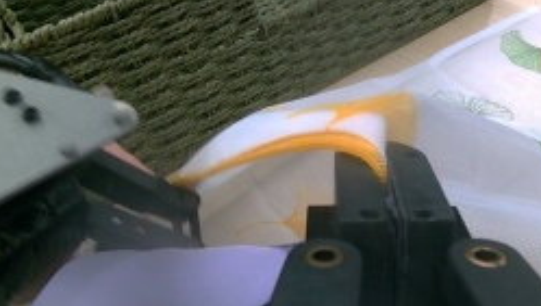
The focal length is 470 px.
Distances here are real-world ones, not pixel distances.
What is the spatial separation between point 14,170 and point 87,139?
0.02m

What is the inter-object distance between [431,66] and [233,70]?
0.503ft

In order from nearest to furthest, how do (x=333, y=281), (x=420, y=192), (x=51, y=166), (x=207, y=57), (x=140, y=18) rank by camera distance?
1. (x=333, y=281)
2. (x=420, y=192)
3. (x=51, y=166)
4. (x=140, y=18)
5. (x=207, y=57)

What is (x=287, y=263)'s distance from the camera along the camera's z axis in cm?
6.9

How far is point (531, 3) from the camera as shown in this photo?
15.24 inches

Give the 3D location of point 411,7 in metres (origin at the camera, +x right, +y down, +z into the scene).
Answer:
(0.113, -0.116, 0.365)

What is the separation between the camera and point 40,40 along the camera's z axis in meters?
0.26

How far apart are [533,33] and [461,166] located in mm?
175

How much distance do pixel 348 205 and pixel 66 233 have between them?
0.14 m

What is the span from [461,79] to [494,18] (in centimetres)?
9.2

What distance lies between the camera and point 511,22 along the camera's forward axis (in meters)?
0.37

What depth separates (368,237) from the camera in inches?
3.08

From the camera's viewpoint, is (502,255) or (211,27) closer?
(502,255)

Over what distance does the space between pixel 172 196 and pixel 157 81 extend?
13.0cm

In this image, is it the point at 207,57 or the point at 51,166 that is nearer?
the point at 51,166

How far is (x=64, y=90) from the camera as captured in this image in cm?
14.5

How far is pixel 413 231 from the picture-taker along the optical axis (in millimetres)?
76

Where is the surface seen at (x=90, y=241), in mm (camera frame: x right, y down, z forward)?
(-68, 34, 191)

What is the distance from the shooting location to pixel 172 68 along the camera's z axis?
0.991 feet

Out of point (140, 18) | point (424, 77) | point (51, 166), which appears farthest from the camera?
point (424, 77)

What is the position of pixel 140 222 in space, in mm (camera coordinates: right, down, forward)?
(-51, 27, 195)

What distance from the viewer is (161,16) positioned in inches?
11.11

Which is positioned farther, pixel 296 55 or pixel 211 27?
pixel 296 55
